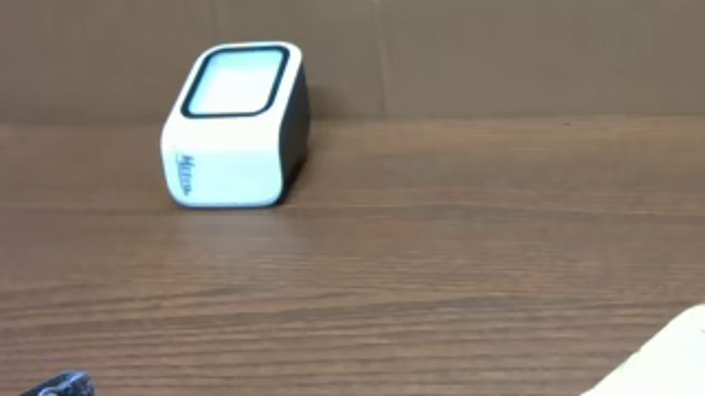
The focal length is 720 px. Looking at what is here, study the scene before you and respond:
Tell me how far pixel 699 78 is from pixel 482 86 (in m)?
0.185

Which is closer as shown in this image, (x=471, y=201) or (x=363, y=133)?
(x=471, y=201)

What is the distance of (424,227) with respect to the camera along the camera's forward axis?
0.484 metres

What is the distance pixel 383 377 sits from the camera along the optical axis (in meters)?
0.365

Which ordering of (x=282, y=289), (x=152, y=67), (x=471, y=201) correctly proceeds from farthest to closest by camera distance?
(x=152, y=67), (x=471, y=201), (x=282, y=289)

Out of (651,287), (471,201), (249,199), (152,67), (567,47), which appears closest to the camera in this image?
(651,287)

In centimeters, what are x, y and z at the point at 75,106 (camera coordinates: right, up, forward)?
(-27.5, 9.3, 75.1)

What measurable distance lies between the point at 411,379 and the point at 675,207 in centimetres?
22.6

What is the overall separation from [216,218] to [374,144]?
151 millimetres

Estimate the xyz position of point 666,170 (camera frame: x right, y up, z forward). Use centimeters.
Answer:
(23.2, 2.0, 50.2)

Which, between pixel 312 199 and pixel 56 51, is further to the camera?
pixel 56 51

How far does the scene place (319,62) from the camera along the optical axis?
0.653m

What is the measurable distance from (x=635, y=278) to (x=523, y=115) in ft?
0.817

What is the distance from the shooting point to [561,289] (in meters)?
0.402

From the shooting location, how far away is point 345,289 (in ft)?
1.425

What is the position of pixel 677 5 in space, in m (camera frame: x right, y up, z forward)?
(0.263, 0.155, 0.540)

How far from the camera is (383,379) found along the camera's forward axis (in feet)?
1.193

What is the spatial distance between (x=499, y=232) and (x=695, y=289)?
0.128 meters

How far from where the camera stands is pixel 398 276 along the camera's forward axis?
0.440 m

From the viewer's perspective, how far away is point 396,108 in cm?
65.4

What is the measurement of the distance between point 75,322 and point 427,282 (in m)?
0.208

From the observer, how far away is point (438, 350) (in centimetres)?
37.5

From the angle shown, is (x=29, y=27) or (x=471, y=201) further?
(x=29, y=27)
